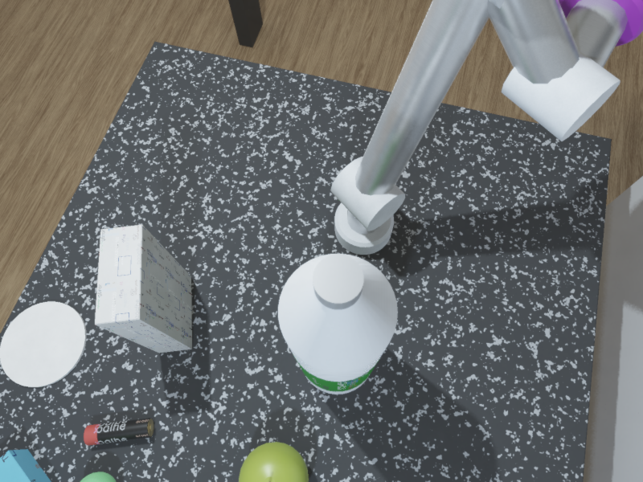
Relative to the camera, the bottle @ (337, 320) sits at a depth of 30.1 cm.
From where the picture was taken, the spot at pixel (168, 264) is about 52.1 cm away.
Seen from the camera, the box @ (142, 291) lies at a depth of 43.7 cm.
The distance from the camera to the coaster @ (43, 344) comes out to 58.0 cm.
The scene depth at the battery @ (119, 431) is 52.5 cm.
The estimated depth of the spot at pixel (105, 463) from the camera is 53.3 cm.
Relative to the camera, the spot at pixel (26, 458) is deeper than the spot at pixel (627, 5) by 16.4 cm.
